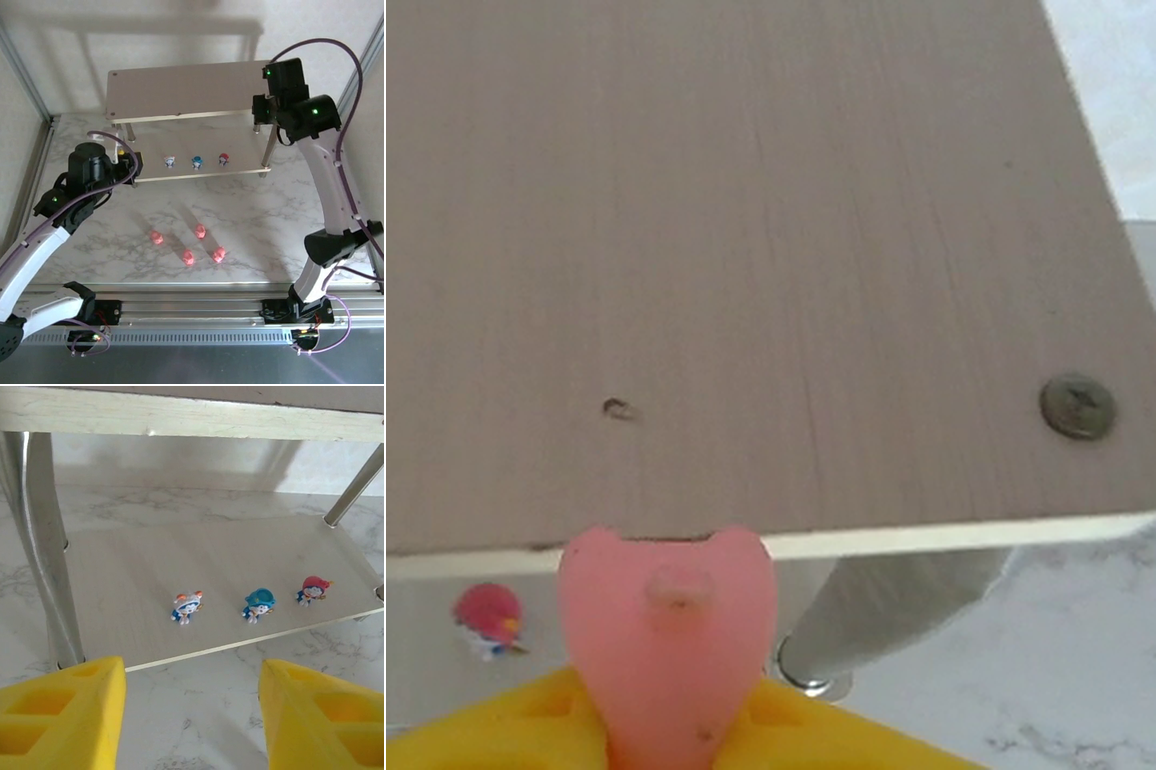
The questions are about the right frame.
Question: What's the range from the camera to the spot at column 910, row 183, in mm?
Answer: 169 mm

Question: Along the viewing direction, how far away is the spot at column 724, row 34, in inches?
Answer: 7.2 in

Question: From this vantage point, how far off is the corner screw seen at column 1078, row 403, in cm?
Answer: 15.2 cm

